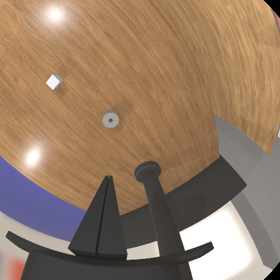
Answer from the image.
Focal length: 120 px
From the camera, how far is the gear at column 110, row 121, in cm?

27.1 centimetres.

Estimate depth: the block at column 54, row 81. (in cm)

18.2 centimetres.

How far does the camera sit from the point at column 73, row 143, in cm?

29.1 centimetres.

Which object, the point at column 39, row 165 or the point at column 217, row 117, has more distance to the camera?

The point at column 217, row 117.

Find the distance between the point at column 80, row 210 and the camera. (in cm)

167.5 centimetres.

closest to cam between the point at column 72, row 60 and the point at column 216, row 180?

The point at column 72, row 60.

